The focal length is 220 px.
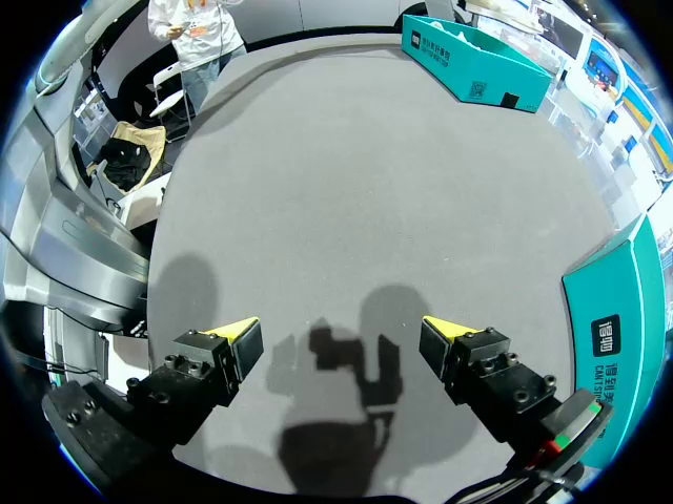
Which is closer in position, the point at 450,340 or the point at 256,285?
the point at 450,340

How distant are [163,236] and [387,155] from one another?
371 mm

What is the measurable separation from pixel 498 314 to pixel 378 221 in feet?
0.61

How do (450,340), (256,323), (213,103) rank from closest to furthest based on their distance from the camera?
(450,340), (256,323), (213,103)

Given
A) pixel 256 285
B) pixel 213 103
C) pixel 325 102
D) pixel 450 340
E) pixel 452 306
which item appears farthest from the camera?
pixel 213 103

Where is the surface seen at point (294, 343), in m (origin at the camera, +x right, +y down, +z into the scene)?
(-0.048, 0.105, 0.209)

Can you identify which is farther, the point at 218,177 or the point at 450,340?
the point at 218,177

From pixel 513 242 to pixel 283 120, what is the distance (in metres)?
0.42

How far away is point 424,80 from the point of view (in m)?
0.40

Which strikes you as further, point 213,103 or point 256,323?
point 213,103

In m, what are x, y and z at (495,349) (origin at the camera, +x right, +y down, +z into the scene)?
(0.056, 0.039, 0.060)

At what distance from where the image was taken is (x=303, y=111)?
14.19 inches

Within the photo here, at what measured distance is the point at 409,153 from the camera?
0.985 ft

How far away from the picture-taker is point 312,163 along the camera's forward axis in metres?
0.30

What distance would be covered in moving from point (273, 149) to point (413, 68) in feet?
1.46

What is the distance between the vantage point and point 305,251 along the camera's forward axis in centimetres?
25.0

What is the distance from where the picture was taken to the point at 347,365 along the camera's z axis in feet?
0.65

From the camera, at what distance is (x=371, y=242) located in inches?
9.80

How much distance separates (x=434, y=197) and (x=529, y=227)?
0.16 m

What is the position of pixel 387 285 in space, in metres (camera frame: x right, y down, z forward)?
(0.048, 0.046, 0.228)

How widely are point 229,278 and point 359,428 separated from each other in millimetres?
224

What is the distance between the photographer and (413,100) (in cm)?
36.2

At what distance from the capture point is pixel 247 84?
1.474ft
